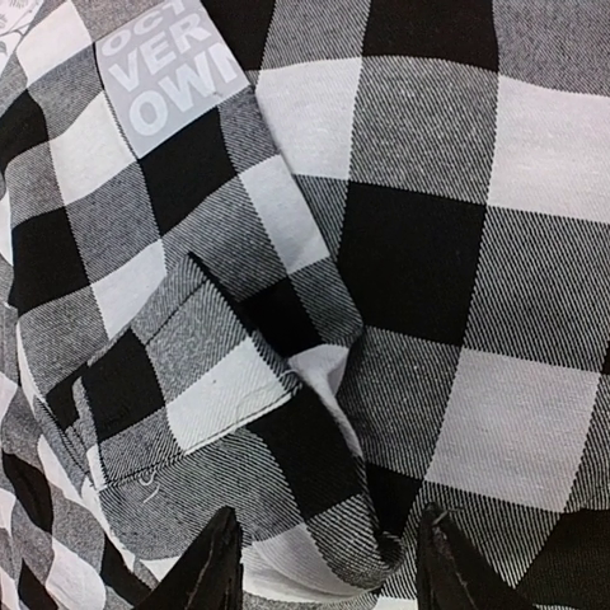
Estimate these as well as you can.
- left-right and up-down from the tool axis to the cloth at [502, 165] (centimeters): 4.9 to the right, 7.5 up
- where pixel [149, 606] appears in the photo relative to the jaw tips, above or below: below
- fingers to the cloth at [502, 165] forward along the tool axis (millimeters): 53
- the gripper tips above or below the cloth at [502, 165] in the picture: below
